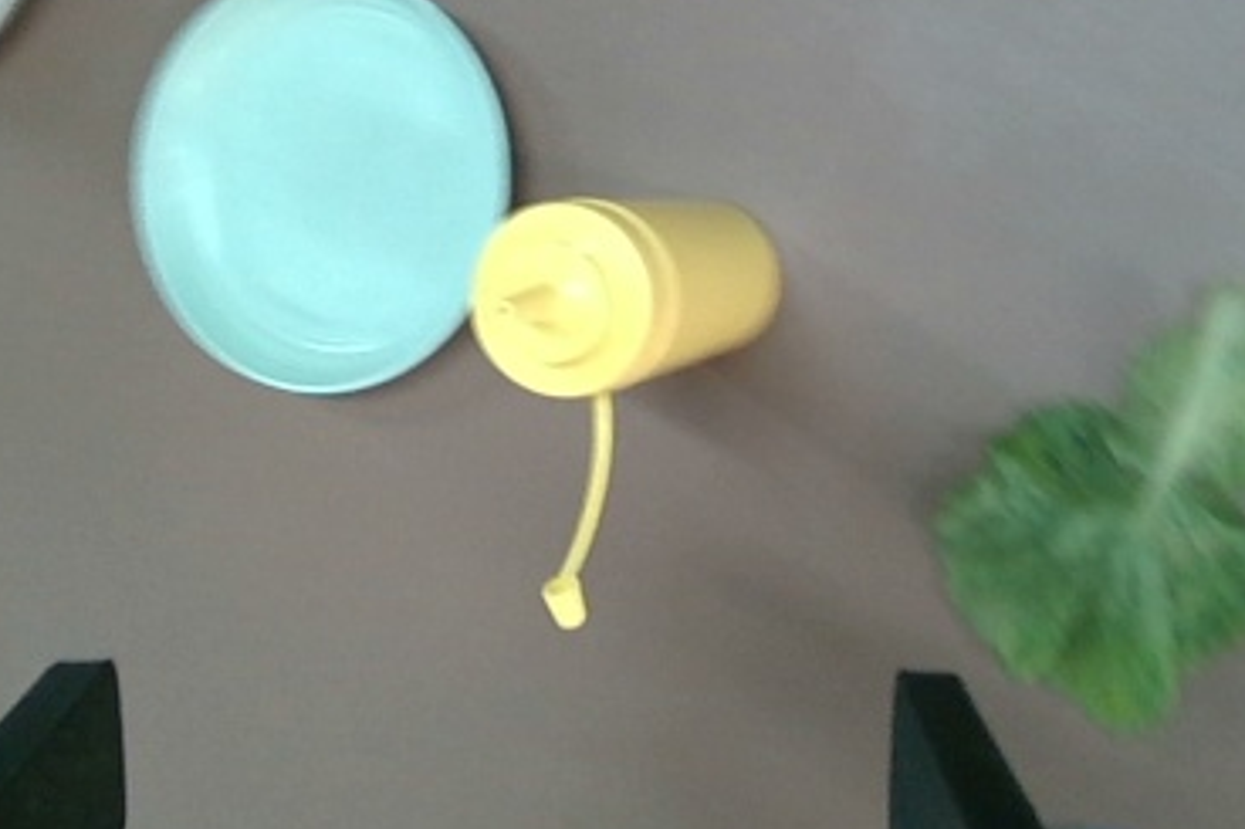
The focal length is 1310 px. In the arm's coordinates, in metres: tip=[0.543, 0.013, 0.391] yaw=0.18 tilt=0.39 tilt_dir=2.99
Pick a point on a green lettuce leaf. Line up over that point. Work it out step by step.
Green lettuce leaf: at (1107, 549)
Where the gripper would land: (919, 376)
Gap right in the picture ≈ 0.071 m
Gap up in the picture ≈ -0.062 m
Picture right, in the arm's axes = (cos(yaw), sin(yaw)) = (cos(0.18), sin(0.18)) = (0.984, 0.179)
Picture up, in the arm's axes = (-sin(yaw), cos(yaw)) = (-0.179, 0.984)
Move = gap right × picture right + gap up × picture up = 0.071 × (0.984, 0.179) + (-0.062) × (-0.179, 0.984) = (0.081, -0.048) m
New position = tip + move = (0.543, 0.013) + (0.081, -0.048) = (0.624, -0.035) m
Length of the move = √(0.081² + (-0.048)²) = 0.094 m
Lined up before the move (within 0.02 m)? 0.094 ≥ 0.02, so no
